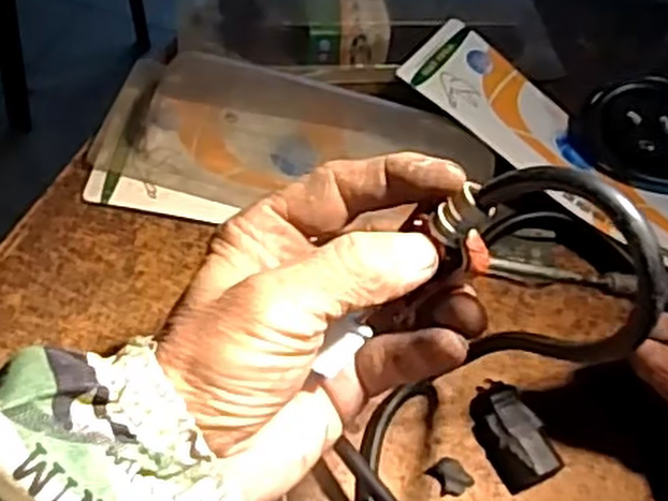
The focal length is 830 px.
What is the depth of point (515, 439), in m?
0.35
